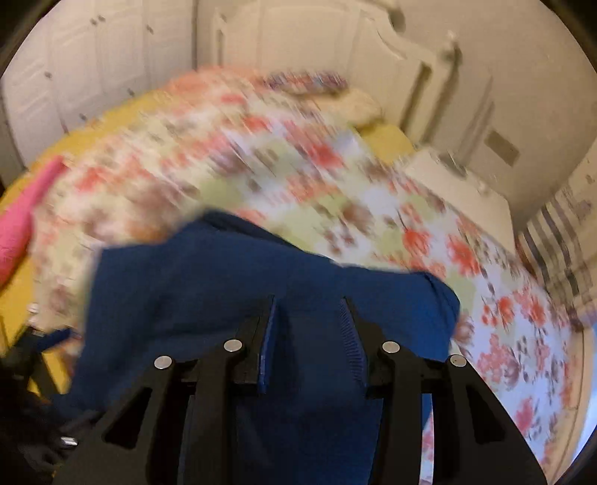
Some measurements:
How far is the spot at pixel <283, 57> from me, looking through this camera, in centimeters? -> 96.8 centimeters
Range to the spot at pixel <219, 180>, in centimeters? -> 30.9 centimeters
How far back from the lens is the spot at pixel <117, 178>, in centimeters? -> 25.5 centimeters
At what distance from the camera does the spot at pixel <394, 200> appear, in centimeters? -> 36.4 centimeters
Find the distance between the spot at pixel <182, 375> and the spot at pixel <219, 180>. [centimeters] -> 29.1 centimeters
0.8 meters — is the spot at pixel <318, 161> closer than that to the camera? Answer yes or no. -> yes
